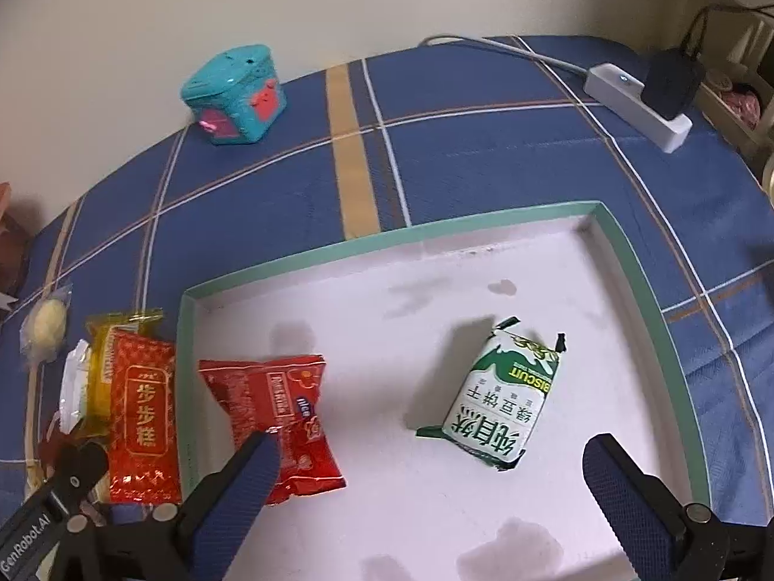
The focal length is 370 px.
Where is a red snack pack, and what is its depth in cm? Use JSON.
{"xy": [277, 408], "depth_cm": 16.8}
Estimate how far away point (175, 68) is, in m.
0.267
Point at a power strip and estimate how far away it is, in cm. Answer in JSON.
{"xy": [639, 103], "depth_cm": 26.1}
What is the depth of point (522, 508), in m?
0.178
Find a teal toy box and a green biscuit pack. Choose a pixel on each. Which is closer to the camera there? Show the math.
Teal toy box: pixel (237, 92), depth ≈ 24.6 cm
Green biscuit pack: pixel (498, 389), depth ≈ 17.6 cm
Depths: 17.6 < 24.6
Answer: green biscuit pack
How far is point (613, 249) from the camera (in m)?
0.215
